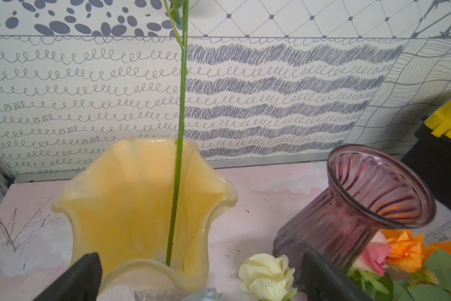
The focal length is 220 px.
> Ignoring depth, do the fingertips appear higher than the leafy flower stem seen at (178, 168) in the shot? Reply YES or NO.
NO
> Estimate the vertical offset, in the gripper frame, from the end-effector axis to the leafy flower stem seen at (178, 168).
down 38 millimeters
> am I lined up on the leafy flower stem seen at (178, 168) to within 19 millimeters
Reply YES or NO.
NO
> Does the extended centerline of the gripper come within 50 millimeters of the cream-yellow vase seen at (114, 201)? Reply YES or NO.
NO
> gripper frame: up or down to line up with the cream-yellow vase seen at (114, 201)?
down
